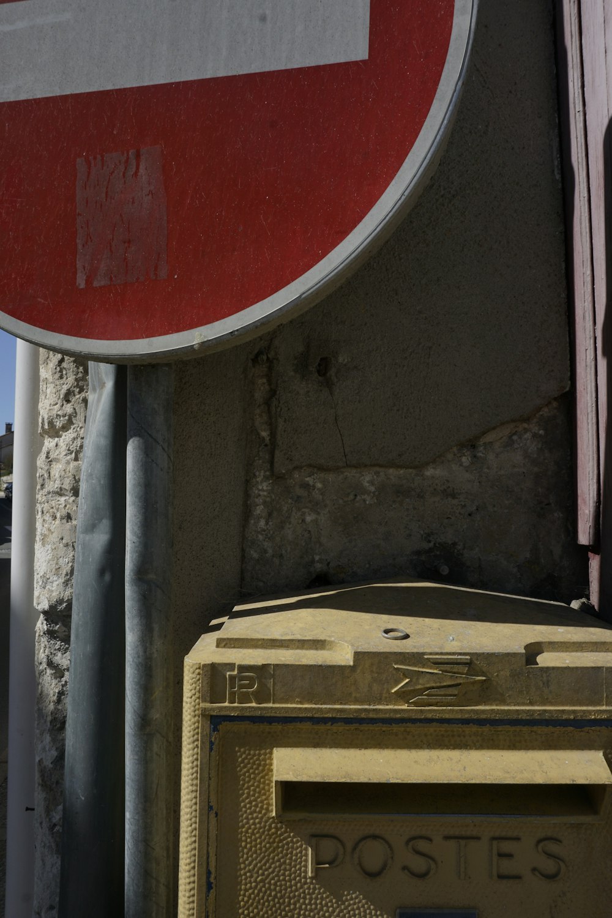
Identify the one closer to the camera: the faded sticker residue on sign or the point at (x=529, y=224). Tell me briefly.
The nearer one is the faded sticker residue on sign.
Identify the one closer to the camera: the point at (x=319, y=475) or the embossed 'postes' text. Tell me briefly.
The nearer one is the embossed 'postes' text.
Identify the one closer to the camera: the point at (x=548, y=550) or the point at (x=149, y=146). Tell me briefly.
The nearer one is the point at (x=149, y=146).
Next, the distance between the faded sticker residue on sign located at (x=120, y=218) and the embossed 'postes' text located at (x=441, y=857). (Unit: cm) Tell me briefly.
Estimated: 60.3 centimeters.
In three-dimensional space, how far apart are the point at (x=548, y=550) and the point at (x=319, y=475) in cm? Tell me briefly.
I'd say 25.3 centimeters.
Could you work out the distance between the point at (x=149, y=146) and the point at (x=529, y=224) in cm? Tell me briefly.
I get 42.2 centimeters.
